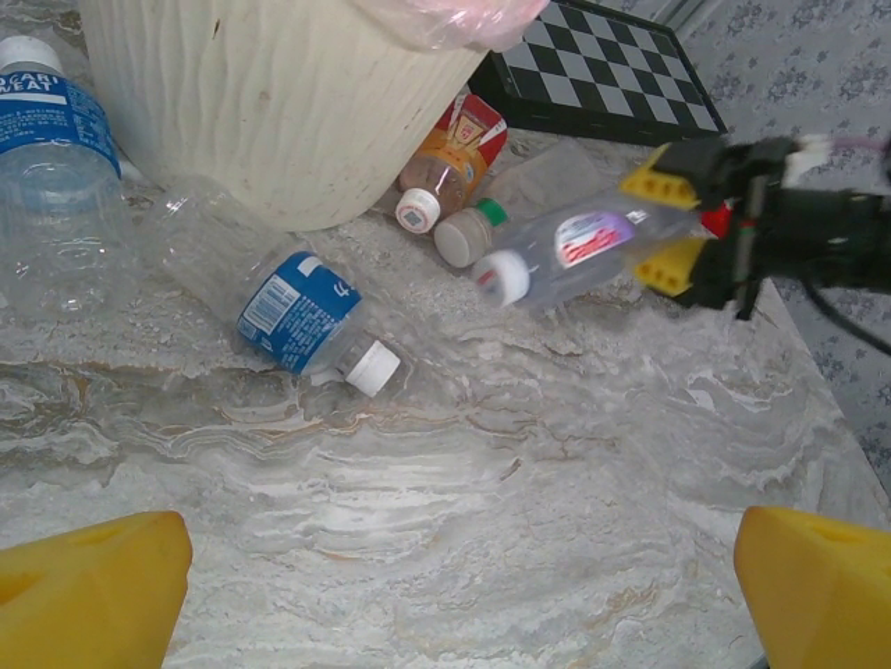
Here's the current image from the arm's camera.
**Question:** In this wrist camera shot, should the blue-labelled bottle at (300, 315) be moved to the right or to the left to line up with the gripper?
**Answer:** right

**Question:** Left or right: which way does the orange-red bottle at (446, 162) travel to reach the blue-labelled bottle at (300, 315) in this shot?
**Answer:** left

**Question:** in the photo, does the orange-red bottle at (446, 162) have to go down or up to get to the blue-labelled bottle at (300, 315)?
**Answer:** down

